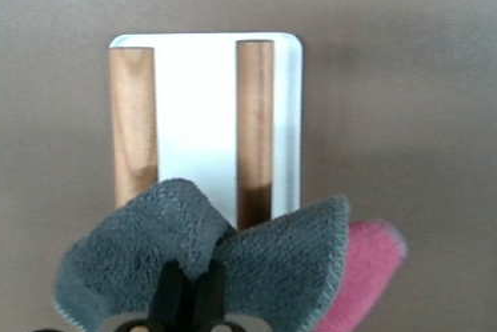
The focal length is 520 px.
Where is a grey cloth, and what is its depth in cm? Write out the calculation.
Pixel: (284, 264)
Opposite edges: (64, 256), (342, 268)
Size in the image = sqrt((342 - 64)**2 + (268 - 256)**2) = 278 px
Real size ~ 8.7 cm
Depth = focal length * real size / size in the image = 520 * 8.7 / 278 = 16.3 cm
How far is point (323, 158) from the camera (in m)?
0.300
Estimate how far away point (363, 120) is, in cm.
29.5
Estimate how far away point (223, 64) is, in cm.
28.0
